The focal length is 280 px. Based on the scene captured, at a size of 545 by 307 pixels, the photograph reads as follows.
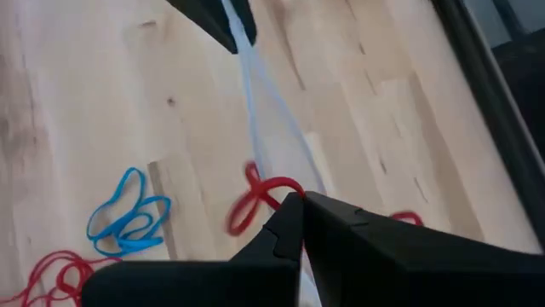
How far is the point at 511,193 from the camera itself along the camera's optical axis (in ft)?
0.943

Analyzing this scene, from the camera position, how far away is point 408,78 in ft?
1.001

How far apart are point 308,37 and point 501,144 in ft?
0.777

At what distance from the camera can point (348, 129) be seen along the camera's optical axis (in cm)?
29.2

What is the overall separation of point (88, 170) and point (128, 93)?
0.087m

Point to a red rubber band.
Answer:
(255, 196)

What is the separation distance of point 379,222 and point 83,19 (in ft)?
1.224

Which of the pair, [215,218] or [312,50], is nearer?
[215,218]

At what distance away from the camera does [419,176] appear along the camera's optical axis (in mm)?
286

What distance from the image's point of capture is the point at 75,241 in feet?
0.857

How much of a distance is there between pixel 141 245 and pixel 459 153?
33.6cm

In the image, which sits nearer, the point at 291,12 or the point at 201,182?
the point at 201,182

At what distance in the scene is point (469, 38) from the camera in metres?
0.299

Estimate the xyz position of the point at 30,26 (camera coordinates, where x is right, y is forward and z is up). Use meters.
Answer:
(-0.265, 0.298, 0.141)

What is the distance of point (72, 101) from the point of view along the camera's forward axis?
28.5 centimetres

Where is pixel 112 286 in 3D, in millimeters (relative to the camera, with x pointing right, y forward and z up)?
(-21, 36, -17)

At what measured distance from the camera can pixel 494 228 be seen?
0.920ft
